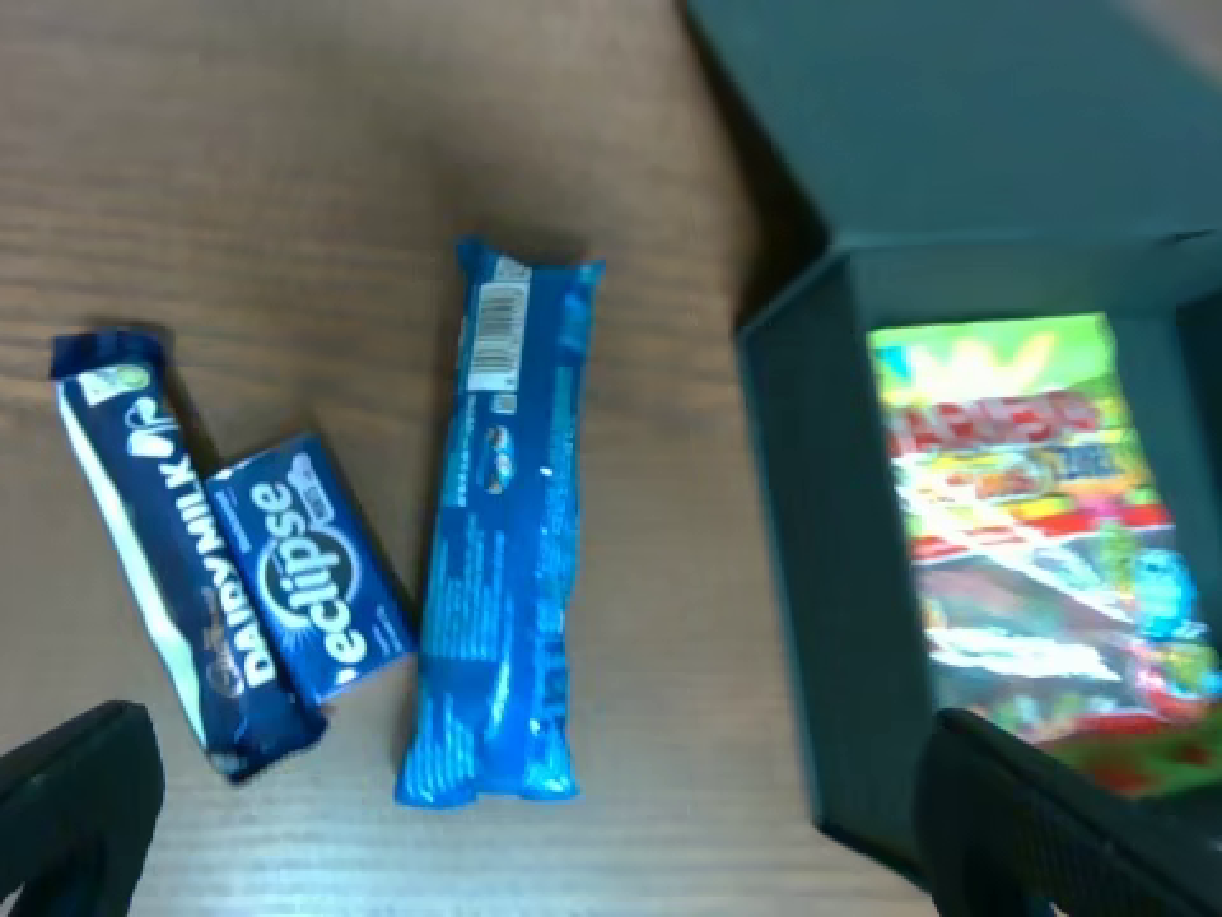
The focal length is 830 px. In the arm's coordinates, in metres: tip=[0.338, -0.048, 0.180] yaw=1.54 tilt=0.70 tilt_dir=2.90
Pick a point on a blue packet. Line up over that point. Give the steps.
Blue packet: at (492, 673)
Going straight down, the gripper lands at: (437, 685)
Offset right in the picture ≈ 0.016 m
Offset up in the picture ≈ 0.004 m
Picture right, in the arm's axes = (cos(yaw), sin(yaw)) = (cos(1.54), sin(1.54)) = (0.031, 1.000)
Picture up, in the arm's axes = (-sin(yaw), cos(yaw)) = (-1.000, 0.031)
Move = offset right × picture right + offset up × picture up = 0.016 × (0.031, 1.000) + 0.004 × (-1.000, 0.031) = (-0.004, 0.016) m
New position = tip + move = (0.338, -0.048) + (-0.004, 0.016) = (0.334, -0.032) m
Distance to move = √((-0.004)² + 0.016²) = 0.016 m
Lined up already (within 0.02 m)? 0.016 < 0.02, so yes
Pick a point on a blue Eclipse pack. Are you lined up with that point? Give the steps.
Blue Eclipse pack: at (316, 576)
Going straight down, the gripper lands at: (437, 685)
Offset right in the picture ≈ -0.037 m
Offset up in the picture ≈ 0.033 m
Picture right, in the arm's axes = (cos(yaw), sin(yaw)) = (cos(1.54), sin(1.54)) = (0.031, 1.000)
Picture up, in the arm's axes = (-sin(yaw), cos(yaw)) = (-1.000, 0.031)
Move = offset right × picture right + offset up × picture up = -0.037 × (0.031, 1.000) + 0.033 × (-1.000, 0.031) = (-0.034, -0.036) m
New position = tip + move = (0.338, -0.048) + (-0.034, -0.036) = (0.304, -0.084) m
Distance to move = √((-0.034)² + (-0.036)²) = 0.050 m
Lined up (within 0.02 m)? 0.050 ≥ 0.02, so no
